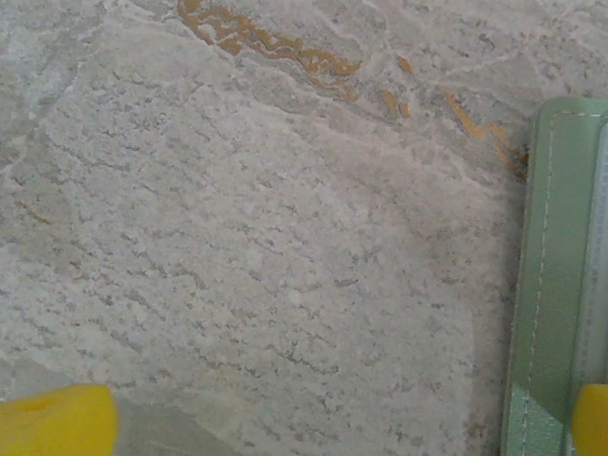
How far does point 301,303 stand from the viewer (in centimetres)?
10.7

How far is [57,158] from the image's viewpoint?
4.78 inches

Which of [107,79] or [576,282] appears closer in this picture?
[576,282]

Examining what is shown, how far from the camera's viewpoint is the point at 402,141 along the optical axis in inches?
4.17

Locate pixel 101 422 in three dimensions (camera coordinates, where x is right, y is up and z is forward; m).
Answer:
(-0.039, -0.038, 0.092)

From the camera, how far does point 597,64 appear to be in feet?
0.327

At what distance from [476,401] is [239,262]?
62 mm

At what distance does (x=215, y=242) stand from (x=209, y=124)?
2.9cm

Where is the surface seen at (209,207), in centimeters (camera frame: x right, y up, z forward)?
(-2.3, 0.5, 11.3)

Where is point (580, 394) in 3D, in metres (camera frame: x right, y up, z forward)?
(0.055, -0.033, 0.088)

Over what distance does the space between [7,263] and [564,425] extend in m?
0.137

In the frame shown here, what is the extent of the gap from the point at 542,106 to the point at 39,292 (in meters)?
0.127

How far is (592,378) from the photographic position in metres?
0.091

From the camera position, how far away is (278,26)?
114 millimetres

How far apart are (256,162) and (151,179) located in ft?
0.087

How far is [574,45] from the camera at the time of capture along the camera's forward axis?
101 mm

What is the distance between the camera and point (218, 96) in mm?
115

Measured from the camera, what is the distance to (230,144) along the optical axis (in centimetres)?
11.3

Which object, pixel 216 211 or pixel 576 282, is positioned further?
pixel 216 211

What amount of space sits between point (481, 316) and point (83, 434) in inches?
3.24
